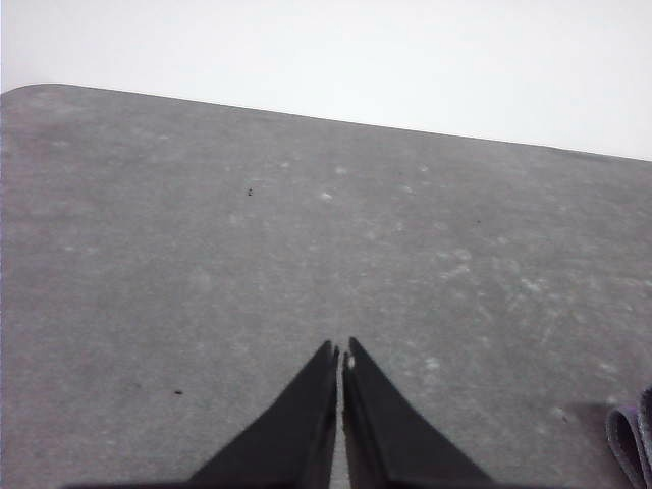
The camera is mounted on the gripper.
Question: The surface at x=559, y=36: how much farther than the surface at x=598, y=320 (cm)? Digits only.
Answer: 26.9

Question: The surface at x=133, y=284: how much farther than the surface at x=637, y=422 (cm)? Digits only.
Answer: 7.5

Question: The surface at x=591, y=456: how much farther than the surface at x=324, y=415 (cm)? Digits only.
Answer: 16.4

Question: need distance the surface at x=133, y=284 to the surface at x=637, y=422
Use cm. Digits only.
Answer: 31.4

